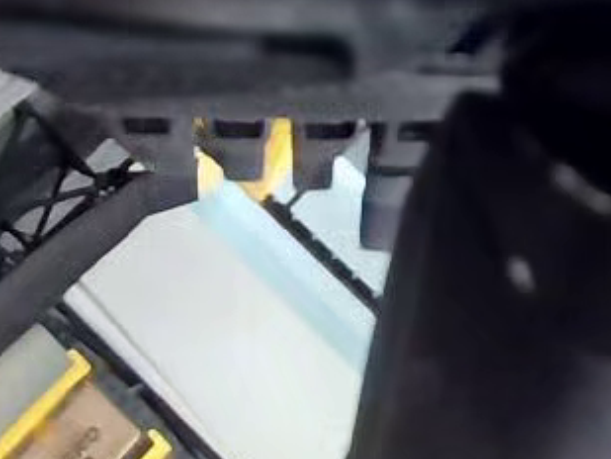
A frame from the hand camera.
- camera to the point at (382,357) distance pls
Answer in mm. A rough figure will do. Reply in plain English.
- It's roughly 69 mm from the lens.
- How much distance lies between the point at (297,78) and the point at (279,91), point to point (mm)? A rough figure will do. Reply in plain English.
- About 5 mm, straight-line.
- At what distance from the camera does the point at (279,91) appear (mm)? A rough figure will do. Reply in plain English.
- 68 mm, roughly.
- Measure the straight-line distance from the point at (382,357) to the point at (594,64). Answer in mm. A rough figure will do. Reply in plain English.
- Best guess: 37 mm.
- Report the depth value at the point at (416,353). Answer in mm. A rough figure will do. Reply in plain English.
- About 62 mm.
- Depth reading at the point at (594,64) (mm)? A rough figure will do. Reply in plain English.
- It's about 53 mm away.
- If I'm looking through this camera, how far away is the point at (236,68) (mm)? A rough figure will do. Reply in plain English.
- Close to 62 mm.
